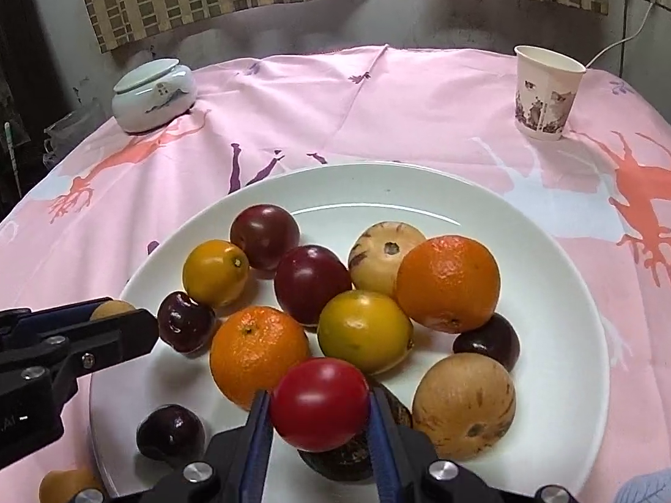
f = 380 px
Q1. If air were blown at the tan speckled fruit near [464, 404] from the photo's middle outward, which way would the tan speckled fruit near [464, 404] be pushed, left or right?
[A] left
[B] right
A1. B

Q2. Dragging the mouse pointer from the tan speckled fruit near [464, 404] to the red tomato near [321, 401] in this image, which way would it move, right or left?
[A] left
[B] right
A2. A

